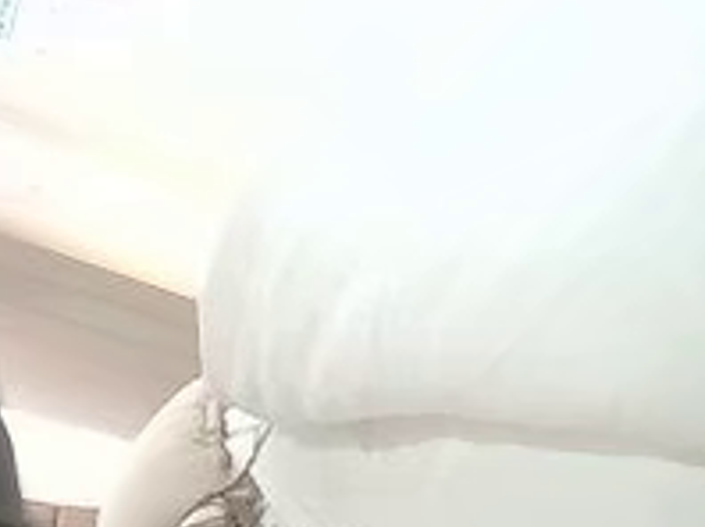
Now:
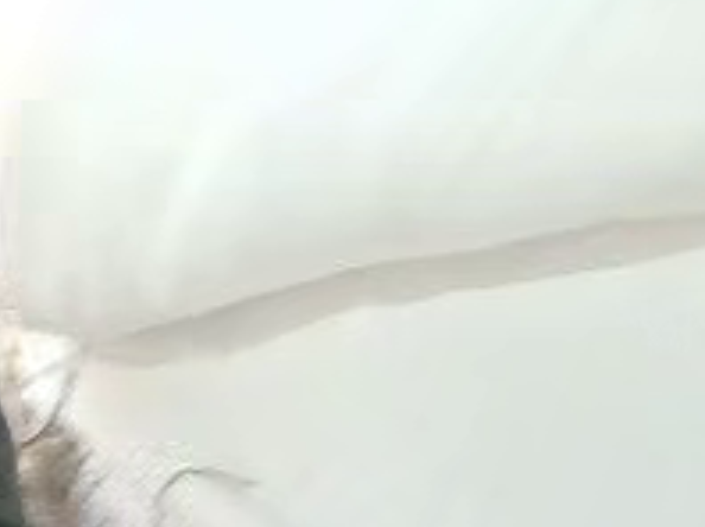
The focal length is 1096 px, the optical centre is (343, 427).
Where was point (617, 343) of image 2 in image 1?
[591, 512]
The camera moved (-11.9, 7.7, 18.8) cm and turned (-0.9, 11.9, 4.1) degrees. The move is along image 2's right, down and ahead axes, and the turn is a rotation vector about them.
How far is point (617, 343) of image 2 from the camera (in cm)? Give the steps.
In image 1: (591, 512)
Lens distortion: small
With the camera's turn undone = (591, 512) rotated by (0.9, -11.9, -4.1) degrees = (364, 483)
Parallax in x = 364 − 617 = -253 px
Pixels from centre = 364 − 343 = 21 px
Depth = (focal length × move right − pixels from centre × move ahead) ÷ parallax = (1096 × (-11.9) − 21 × 18.8) ÷ (-253) = (-13042.4 − 394.8) ÷ (-253) = -13437.2 ÷ (-253) = 53.1 cm
